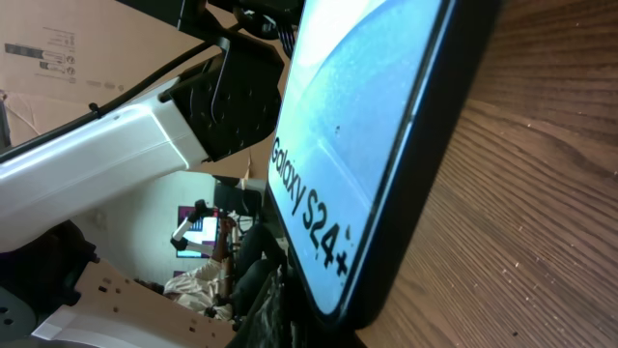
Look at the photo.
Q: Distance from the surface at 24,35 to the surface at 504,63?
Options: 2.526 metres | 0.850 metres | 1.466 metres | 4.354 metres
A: 0.850 metres
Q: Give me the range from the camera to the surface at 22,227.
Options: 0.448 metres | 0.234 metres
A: 0.234 metres
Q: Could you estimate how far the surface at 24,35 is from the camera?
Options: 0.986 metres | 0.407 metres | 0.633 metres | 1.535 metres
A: 0.633 metres
